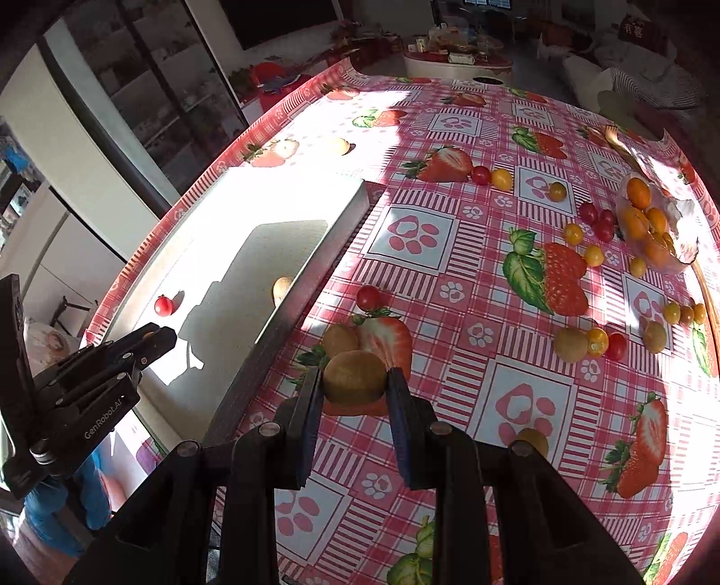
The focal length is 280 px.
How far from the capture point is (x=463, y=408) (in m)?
0.163

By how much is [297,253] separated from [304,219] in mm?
45

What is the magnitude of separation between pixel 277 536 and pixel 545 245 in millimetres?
323

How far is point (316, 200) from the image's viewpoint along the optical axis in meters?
0.284

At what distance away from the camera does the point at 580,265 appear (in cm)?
18.5

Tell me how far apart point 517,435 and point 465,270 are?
0.437 feet

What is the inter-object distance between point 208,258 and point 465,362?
280 millimetres

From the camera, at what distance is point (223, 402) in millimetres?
164

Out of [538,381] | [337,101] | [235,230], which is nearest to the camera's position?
[538,381]

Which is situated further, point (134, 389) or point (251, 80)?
point (251, 80)

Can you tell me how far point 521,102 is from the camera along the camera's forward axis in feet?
1.115

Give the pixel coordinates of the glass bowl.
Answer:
(675, 252)

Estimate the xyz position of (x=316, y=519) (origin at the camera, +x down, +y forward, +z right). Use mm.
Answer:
(143, 146, -25)

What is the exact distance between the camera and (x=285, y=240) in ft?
0.869

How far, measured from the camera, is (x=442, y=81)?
42.6cm

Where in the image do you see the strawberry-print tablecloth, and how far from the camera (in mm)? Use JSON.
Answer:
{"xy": [455, 279], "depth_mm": 208}

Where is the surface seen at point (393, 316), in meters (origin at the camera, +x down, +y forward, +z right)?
(0.007, 0.206, 0.030)

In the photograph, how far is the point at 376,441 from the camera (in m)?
0.166

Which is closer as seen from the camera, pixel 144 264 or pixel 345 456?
pixel 345 456
